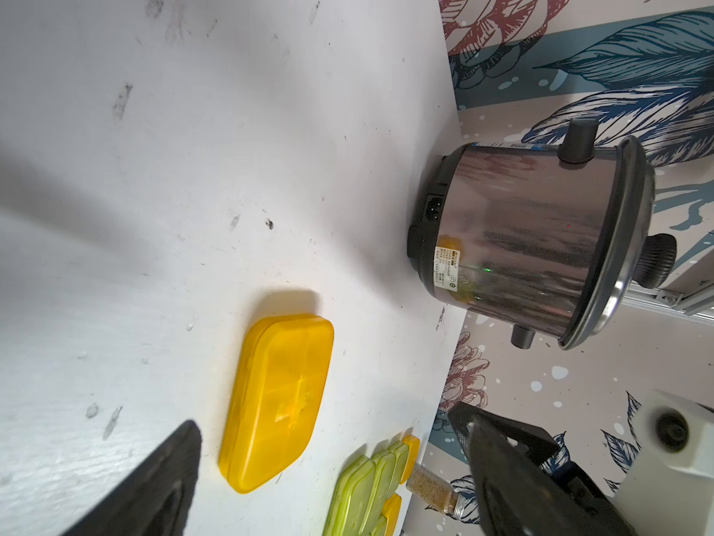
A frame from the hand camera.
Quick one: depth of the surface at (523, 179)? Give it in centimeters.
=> 29.4
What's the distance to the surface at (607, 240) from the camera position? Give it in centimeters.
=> 25.3
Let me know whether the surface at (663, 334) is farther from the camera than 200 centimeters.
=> no
